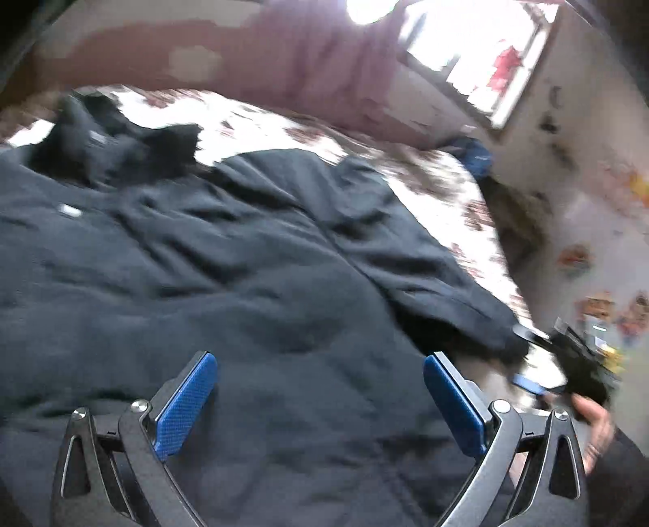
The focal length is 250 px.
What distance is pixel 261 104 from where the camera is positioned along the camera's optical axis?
760mm

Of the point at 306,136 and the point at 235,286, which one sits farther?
the point at 306,136

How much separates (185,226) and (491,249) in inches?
30.66

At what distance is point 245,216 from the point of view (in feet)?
0.66

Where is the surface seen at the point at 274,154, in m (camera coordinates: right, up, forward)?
(-0.054, 0.141, 0.256)

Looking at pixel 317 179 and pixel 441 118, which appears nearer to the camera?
pixel 317 179

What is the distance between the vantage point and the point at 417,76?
797mm

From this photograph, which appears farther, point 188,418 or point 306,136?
point 306,136

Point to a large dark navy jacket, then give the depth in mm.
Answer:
[243, 251], 171 mm

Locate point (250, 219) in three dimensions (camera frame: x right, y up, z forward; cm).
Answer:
(-6.1, 4.8, 19.9)

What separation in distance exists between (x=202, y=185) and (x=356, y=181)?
6.96 inches

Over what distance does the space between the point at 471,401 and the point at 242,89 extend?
1.04m

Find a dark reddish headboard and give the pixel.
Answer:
(264,53)

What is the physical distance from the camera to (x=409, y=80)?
31.76 inches

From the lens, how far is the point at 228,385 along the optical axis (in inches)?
4.51

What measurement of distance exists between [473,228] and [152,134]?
846mm

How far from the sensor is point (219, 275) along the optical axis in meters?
0.16

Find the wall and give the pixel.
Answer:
(588,227)

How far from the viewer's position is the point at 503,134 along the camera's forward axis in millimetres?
1032

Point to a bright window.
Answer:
[475, 49]

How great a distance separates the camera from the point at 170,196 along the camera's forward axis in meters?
0.19
